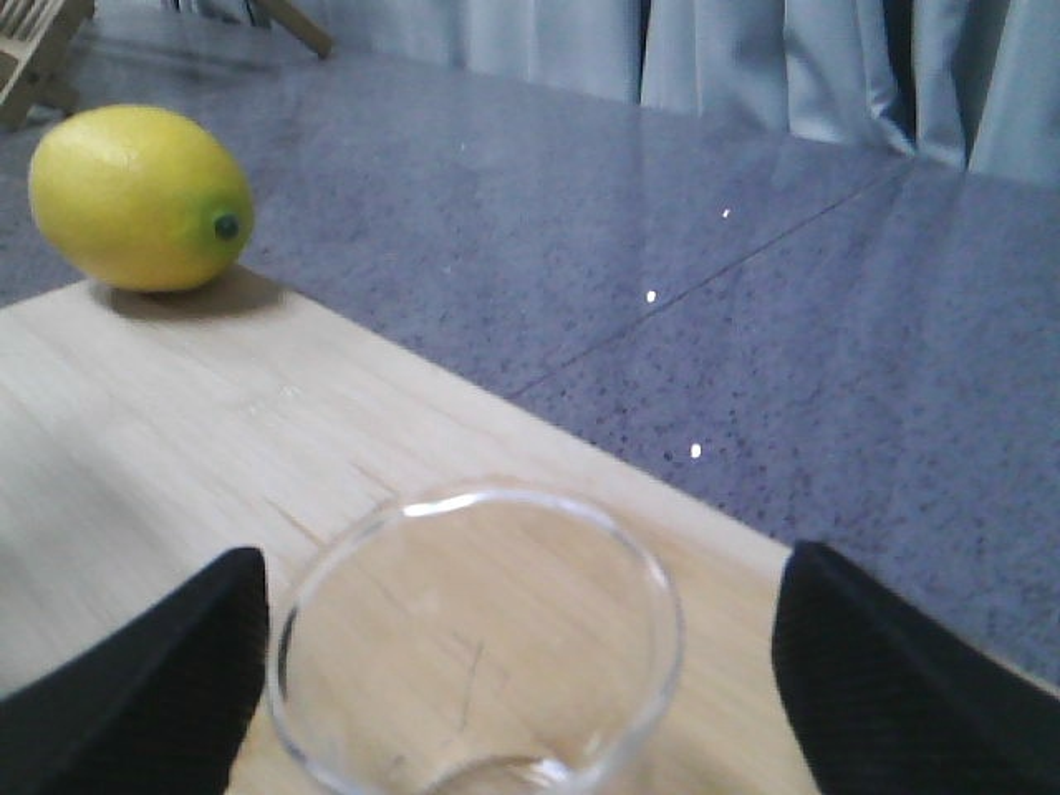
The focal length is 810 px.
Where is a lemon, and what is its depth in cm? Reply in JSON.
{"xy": [141, 199], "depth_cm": 26.6}
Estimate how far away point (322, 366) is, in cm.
26.1
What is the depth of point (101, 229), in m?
0.270
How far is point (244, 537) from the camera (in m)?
0.196
